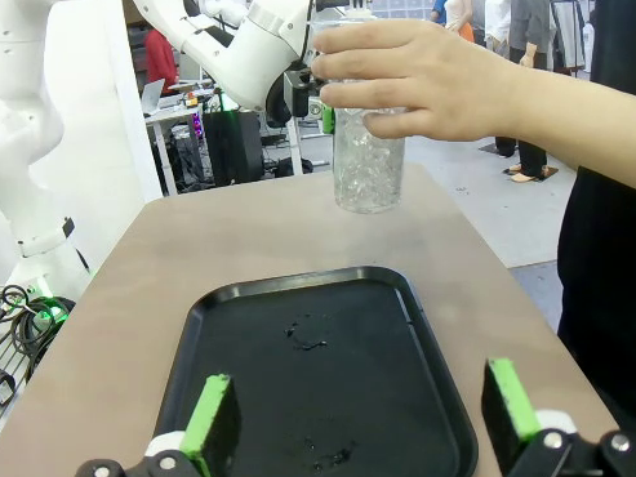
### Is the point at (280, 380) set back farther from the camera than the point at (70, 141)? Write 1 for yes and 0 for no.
0

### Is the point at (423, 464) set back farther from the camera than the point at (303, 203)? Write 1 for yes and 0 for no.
0

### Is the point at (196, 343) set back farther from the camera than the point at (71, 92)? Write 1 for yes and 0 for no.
0

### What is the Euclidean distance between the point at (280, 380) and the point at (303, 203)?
0.449 metres or so.

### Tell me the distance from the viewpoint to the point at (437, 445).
I'd estimate 0.330 metres.

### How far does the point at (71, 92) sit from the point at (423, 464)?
It's about 1.866 metres.

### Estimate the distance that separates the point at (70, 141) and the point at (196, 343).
They're about 1.614 metres apart.

